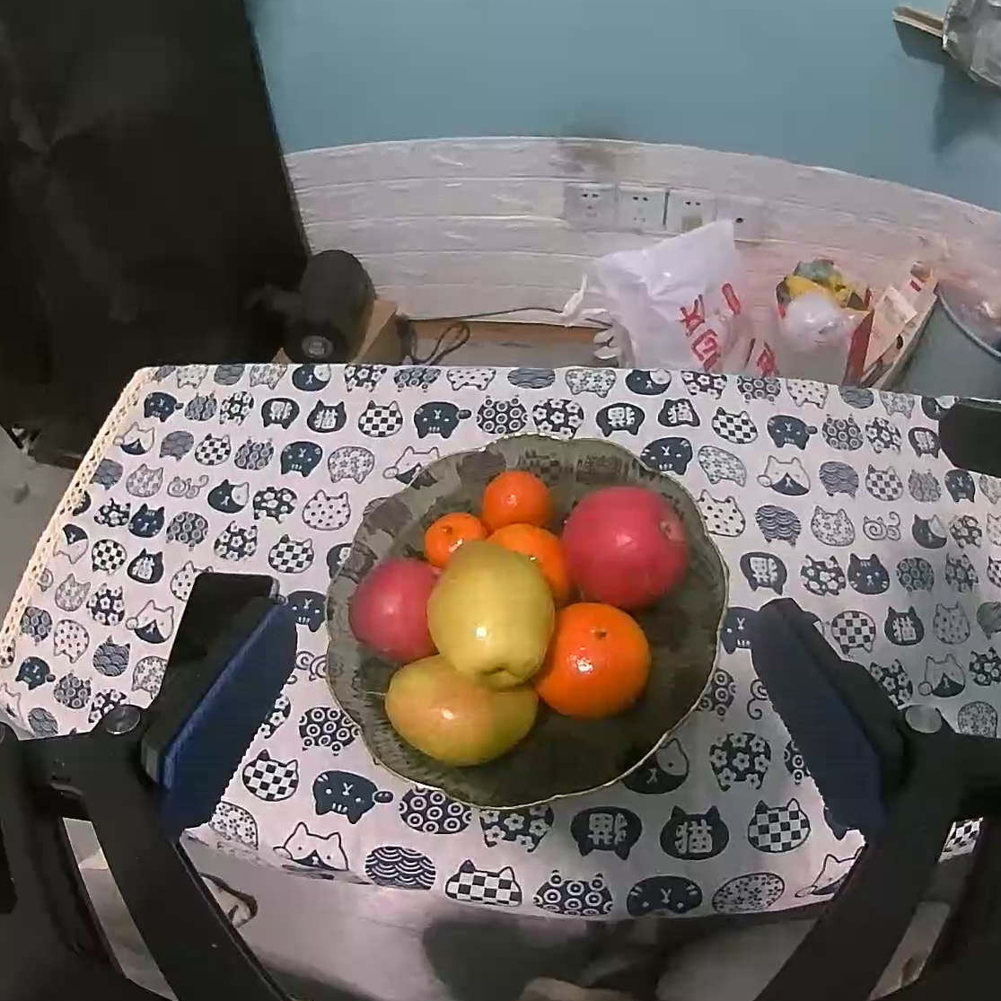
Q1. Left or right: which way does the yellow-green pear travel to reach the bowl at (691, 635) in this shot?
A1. Right

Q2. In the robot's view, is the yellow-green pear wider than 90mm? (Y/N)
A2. N

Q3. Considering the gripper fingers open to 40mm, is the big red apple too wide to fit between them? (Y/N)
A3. Y

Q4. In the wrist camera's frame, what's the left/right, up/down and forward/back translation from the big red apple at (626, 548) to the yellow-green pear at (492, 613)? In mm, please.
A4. 71mm left / 22mm down / 47mm back

